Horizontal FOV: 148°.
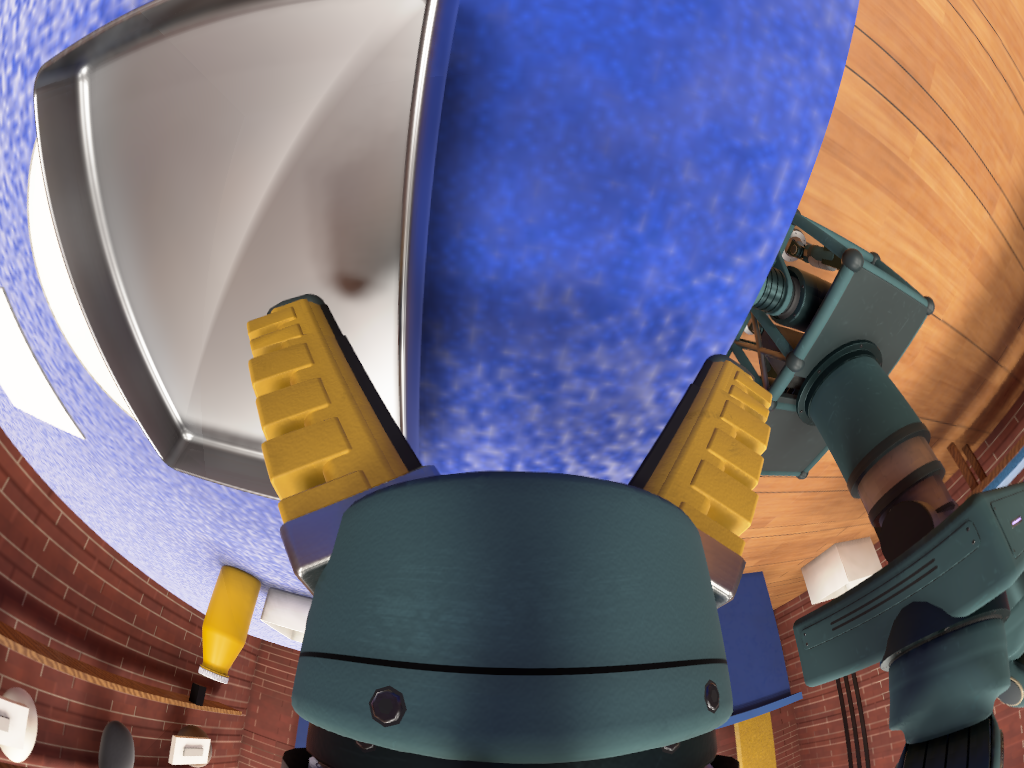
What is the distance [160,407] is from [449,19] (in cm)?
23.0

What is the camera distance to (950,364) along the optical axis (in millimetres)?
1075

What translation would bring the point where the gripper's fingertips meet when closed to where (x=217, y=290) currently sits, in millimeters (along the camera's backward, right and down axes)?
(-5, -118, -30)

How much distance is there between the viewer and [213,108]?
0.255ft

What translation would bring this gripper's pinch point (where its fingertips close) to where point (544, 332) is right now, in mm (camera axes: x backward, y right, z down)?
(-51, 12, -16)

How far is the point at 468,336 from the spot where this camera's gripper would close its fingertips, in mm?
59

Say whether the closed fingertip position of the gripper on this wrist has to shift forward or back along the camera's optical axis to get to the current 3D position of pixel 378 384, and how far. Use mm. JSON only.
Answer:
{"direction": "forward", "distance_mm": 37}

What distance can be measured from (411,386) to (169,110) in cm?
13.6

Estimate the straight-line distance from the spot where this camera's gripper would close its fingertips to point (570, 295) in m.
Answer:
0.053

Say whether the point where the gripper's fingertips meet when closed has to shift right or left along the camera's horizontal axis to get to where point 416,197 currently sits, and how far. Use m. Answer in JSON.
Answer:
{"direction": "left", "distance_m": 0.024}

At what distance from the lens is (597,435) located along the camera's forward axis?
0.214m

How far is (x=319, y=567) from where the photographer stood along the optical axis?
4.7 centimetres

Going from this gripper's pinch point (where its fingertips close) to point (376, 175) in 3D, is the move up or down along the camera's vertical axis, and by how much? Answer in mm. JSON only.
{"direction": "up", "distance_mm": 54}

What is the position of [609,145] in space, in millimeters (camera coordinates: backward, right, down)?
(-116, 33, -82)

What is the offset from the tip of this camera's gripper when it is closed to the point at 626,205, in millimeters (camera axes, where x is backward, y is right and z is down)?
(-12, 40, -58)

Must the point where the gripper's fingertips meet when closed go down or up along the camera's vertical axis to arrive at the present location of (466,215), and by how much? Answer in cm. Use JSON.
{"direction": "up", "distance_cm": 5.5}

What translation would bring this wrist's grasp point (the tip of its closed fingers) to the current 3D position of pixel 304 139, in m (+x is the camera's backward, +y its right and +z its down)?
(0.028, -0.063, -0.066)

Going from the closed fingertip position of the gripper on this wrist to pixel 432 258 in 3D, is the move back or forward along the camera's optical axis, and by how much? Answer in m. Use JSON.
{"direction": "forward", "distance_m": 0.029}

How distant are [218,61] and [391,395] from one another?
14.3 centimetres

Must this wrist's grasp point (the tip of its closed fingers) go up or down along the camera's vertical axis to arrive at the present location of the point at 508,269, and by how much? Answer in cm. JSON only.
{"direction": "up", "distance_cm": 3.8}
